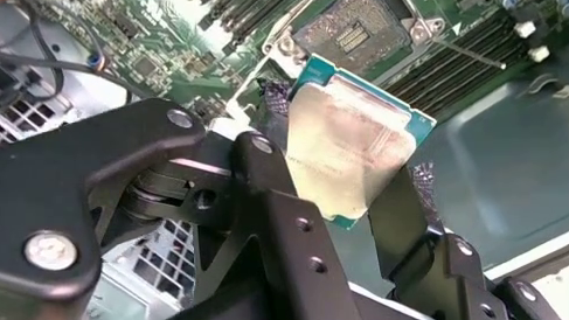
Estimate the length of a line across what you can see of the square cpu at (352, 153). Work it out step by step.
Real size ≈ 4.0 cm
Endpoints: (288, 116), (392, 176)
Size in pixels = sqrt((392 - 288)^2 + (176 - 116)^2) = 120 px
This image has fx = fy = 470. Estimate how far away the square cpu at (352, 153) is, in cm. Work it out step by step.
Distance from the camera = focal length * real size / size in pixels = 470 * 4.0 / 120 = 15.7 cm
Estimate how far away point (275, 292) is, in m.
0.075
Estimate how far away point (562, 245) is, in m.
0.201
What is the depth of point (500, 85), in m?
0.315
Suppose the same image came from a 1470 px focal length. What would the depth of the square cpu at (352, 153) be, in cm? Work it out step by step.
Distance from the camera = focal length * real size / size in pixels = 1470 * 4.0 / 120 = 49.0 cm
